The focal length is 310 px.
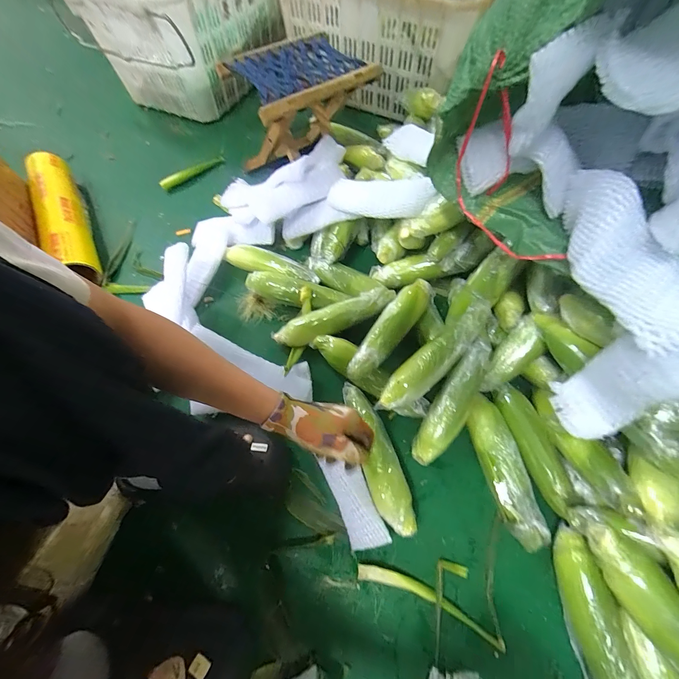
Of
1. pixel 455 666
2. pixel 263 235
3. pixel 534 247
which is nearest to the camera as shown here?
pixel 534 247

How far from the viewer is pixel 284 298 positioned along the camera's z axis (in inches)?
25.04

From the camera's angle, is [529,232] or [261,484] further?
[261,484]

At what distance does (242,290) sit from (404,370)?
0.386 meters

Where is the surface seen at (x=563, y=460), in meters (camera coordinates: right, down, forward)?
(0.339, 0.182, 0.474)

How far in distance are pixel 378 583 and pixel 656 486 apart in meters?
0.379

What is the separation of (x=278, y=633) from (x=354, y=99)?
1.203 metres

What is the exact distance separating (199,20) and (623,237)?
1015 millimetres

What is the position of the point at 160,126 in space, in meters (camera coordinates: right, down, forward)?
(-0.535, -0.636, 0.939)

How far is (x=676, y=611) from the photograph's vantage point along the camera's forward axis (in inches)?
13.72

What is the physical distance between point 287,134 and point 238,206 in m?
0.207

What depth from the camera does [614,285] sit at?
0.980ft

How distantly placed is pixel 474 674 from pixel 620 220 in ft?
1.820

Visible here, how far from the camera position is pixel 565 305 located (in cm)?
41.0

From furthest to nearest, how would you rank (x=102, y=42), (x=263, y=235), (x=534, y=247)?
(x=102, y=42) → (x=263, y=235) → (x=534, y=247)

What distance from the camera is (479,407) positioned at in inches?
20.14

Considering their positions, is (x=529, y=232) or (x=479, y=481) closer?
(x=529, y=232)

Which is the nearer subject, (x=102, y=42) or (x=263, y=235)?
(x=263, y=235)

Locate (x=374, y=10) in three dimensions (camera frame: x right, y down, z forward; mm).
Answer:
(78, -721, 690)

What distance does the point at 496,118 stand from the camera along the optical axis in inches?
14.50

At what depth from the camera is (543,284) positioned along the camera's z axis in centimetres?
46.8

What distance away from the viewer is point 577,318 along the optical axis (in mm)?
397

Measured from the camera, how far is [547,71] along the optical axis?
0.256m
